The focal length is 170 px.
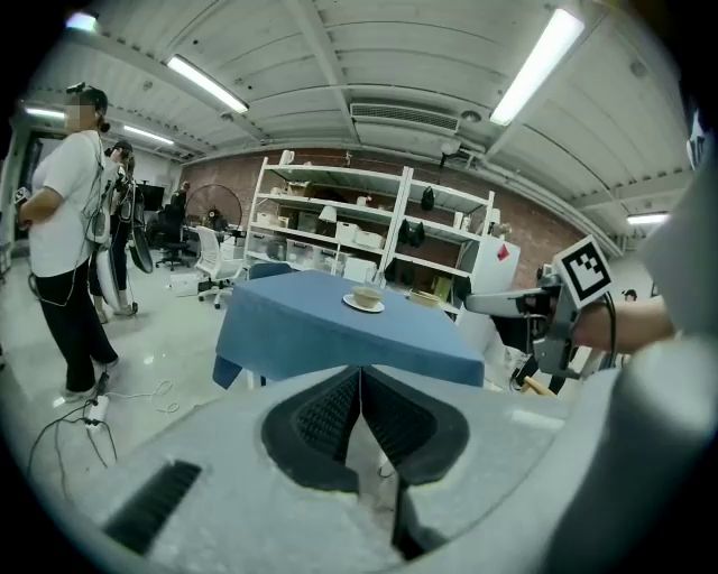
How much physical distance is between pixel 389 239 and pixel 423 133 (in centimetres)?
141.9

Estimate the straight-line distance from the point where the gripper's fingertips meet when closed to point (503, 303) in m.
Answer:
0.168

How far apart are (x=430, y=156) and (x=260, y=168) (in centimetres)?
297.9

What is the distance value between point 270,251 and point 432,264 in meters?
1.999

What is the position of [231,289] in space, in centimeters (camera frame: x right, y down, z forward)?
(-169.0, 8.4, 194.0)

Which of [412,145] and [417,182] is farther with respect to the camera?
[412,145]

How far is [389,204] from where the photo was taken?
7.548 feet

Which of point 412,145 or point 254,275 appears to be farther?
point 412,145

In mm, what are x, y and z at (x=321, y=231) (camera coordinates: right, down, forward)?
(-488, -677, 2114)

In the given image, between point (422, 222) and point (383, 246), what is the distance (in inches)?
20.59

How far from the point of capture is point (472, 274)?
1644mm

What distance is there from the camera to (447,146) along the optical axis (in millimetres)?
1541

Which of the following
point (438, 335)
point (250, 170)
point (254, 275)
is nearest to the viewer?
point (438, 335)

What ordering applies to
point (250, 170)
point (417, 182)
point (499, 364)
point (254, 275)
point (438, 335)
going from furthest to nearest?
point (250, 170), point (499, 364), point (417, 182), point (254, 275), point (438, 335)

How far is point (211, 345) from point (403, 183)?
2408 millimetres

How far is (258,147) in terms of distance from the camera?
2372 mm

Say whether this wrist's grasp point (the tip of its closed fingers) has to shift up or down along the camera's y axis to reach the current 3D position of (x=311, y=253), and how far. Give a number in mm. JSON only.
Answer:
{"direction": "up", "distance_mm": 414}

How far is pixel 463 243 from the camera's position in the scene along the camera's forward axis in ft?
6.934

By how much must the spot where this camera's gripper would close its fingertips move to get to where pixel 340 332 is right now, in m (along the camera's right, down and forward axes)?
(-0.056, 0.074, 0.320)

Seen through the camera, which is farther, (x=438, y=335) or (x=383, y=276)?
(x=383, y=276)

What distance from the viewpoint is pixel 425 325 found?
1.835ft

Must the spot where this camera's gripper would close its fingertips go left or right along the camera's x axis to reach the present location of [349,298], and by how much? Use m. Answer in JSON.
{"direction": "left", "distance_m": 0.043}

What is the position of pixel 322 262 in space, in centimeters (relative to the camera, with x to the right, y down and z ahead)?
(-42.0, -23.8, 191.2)

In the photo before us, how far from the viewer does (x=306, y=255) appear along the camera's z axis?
6.619 feet

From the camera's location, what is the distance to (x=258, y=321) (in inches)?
17.90

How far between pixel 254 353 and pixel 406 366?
44.6 cm

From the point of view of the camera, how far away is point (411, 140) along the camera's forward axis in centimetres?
177.6
